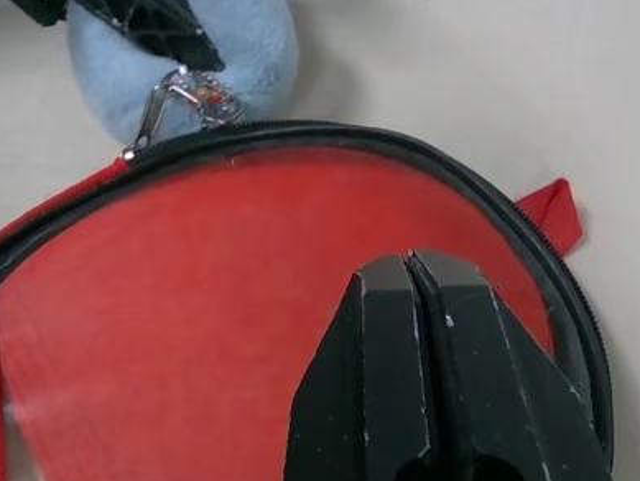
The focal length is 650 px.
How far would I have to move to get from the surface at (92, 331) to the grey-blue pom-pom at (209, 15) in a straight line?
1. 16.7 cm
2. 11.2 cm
2
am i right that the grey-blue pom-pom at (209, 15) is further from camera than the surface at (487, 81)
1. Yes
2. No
2
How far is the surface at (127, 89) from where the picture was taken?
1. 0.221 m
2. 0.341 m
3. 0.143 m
1
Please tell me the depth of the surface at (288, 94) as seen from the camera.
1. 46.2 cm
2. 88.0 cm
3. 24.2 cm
3
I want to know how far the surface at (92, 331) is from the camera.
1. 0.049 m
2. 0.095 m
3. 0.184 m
3
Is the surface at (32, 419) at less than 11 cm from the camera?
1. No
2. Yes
1
